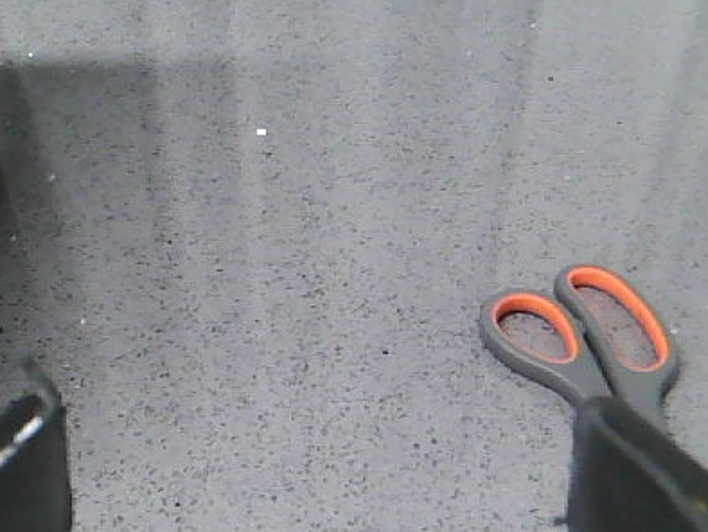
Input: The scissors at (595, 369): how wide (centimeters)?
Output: 8 centimeters.
